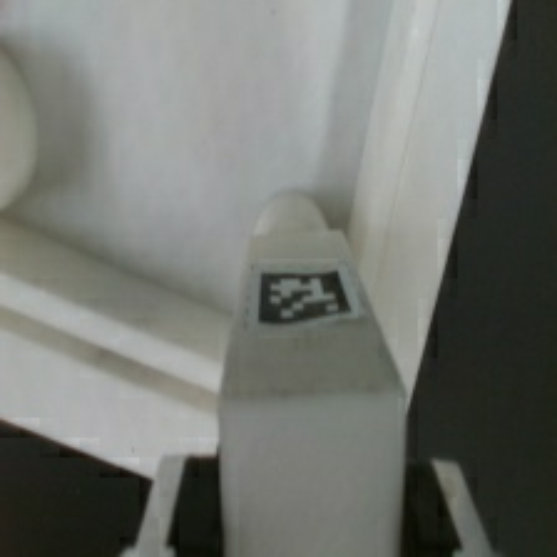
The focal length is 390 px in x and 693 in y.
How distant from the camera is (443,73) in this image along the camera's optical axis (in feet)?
0.390

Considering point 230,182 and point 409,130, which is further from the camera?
point 230,182

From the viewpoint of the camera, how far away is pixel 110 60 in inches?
5.48

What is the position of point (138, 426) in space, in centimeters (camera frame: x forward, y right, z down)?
(13.6, -5.0, 3.0)

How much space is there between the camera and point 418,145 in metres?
0.123

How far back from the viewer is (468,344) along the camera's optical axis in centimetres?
16.8

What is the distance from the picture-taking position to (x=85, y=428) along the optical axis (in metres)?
0.136

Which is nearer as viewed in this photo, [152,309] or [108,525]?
[152,309]

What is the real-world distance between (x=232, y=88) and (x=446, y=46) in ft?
0.234

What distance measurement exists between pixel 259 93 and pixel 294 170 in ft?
0.068

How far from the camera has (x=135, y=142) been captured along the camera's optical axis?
145 mm

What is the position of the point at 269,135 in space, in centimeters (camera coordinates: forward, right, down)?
(14.6, -0.5, -2.9)

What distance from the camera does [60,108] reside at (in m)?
0.141

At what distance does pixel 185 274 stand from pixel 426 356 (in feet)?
0.337

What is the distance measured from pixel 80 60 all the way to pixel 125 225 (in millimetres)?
35

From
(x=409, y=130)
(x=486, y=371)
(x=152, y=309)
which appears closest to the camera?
(x=409, y=130)

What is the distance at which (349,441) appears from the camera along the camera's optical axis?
2.63 inches

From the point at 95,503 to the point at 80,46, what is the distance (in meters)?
0.111

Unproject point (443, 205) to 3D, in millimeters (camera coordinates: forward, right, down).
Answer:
(127, 52, -12)

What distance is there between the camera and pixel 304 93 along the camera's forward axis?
144 millimetres

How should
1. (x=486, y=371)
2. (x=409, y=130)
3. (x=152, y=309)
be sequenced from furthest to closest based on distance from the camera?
(x=486, y=371) > (x=152, y=309) > (x=409, y=130)

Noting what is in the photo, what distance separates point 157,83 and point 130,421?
6.8 cm
